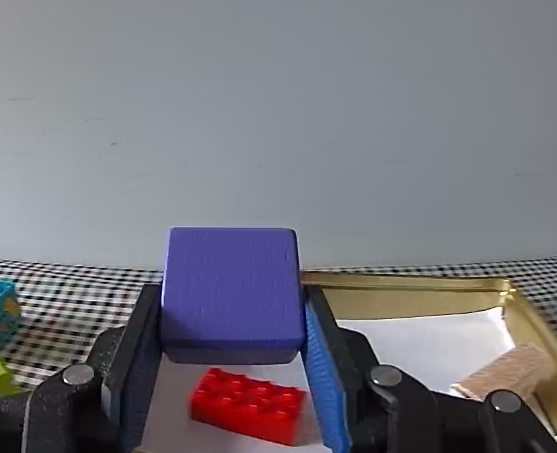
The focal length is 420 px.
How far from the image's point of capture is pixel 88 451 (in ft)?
0.207

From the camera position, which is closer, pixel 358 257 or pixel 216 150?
pixel 216 150

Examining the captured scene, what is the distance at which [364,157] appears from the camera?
0.398 meters

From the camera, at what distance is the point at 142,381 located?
0.085m

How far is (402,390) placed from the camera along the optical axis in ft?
0.248

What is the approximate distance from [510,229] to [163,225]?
1.306ft

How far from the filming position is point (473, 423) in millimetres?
70

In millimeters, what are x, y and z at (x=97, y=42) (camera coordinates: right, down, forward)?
(-170, -175, 339)

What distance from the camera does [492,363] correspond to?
0.216 meters

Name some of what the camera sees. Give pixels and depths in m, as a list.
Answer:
- purple block (231,293): 0.110 m
- gold tin (554,373): 0.215 m
- small wooden block (504,373): 0.207 m
- red brick (251,402): 0.218 m

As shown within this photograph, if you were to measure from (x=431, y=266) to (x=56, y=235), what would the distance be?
413 millimetres

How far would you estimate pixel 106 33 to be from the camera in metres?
0.337

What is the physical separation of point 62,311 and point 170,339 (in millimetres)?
286

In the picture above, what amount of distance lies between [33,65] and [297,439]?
1.318 ft

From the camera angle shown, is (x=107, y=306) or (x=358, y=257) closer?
(x=107, y=306)

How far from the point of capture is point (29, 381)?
9.43 inches

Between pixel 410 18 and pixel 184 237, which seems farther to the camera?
pixel 410 18

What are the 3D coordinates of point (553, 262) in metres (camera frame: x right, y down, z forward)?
(0.355, 0.054, 0.444)
